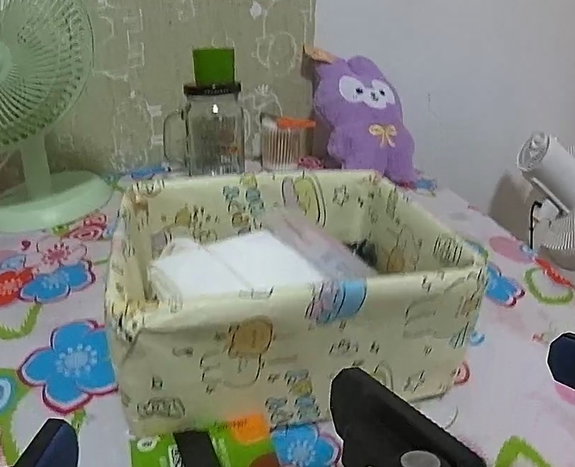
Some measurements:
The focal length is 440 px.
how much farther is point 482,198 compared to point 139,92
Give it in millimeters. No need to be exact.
Around 290 mm
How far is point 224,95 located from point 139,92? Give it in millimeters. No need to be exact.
Around 179 mm
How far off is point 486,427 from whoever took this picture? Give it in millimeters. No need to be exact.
Around 236 mm
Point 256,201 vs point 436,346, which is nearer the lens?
Point 436,346
